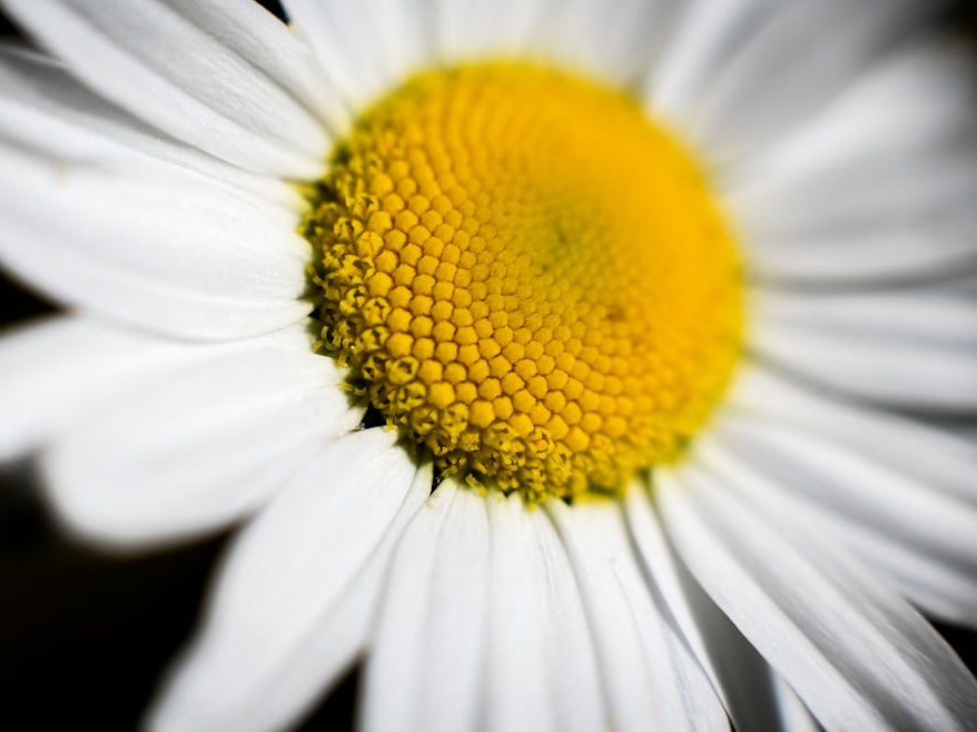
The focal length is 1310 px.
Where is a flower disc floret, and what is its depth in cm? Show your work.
Location: (524, 279)
Edges: (364, 116), (684, 439)
Span in pixels = sqrt((684 - 364)^2 + (439 - 116)^2) = 455 px
Real span: about 1.7 cm
Distance from the camera = focal length * real span / span in pixels = 1310 * 1.7 / 455 = 4.9 cm
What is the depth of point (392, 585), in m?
0.041
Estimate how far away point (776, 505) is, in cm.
5.2
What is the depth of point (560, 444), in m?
0.046
